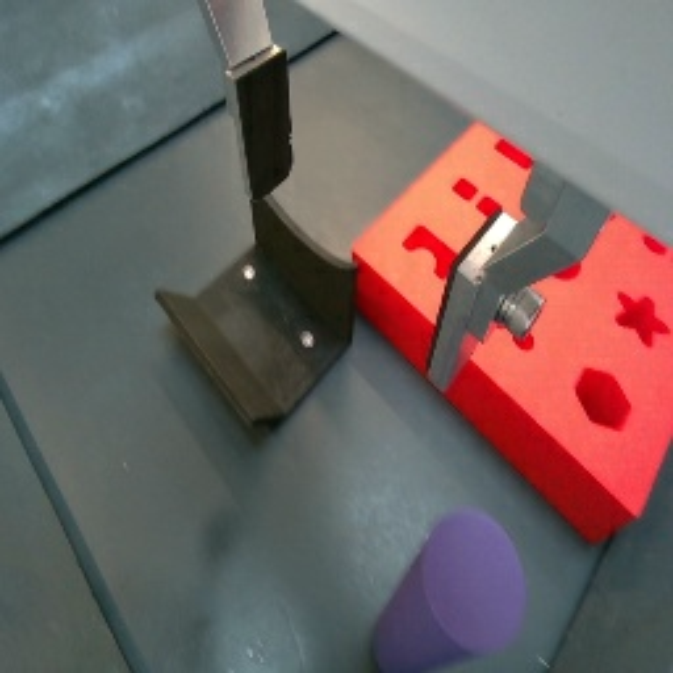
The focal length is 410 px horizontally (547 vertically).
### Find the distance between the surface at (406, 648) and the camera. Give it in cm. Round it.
17 cm

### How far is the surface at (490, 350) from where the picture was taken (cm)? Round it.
29 cm

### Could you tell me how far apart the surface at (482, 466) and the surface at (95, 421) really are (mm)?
293 mm

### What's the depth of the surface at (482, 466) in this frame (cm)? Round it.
30 cm

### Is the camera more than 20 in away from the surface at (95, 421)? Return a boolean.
false

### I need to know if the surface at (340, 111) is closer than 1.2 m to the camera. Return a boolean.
true

